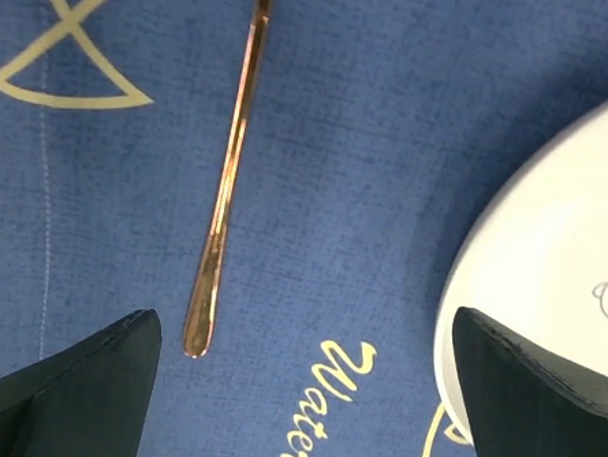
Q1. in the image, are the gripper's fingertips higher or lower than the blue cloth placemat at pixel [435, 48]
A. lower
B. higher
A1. A

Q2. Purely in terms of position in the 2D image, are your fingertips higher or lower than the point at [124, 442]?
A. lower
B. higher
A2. B

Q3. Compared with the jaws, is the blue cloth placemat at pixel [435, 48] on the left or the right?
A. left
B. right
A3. B

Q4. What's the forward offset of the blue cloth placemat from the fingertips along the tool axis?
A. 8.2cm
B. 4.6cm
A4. A

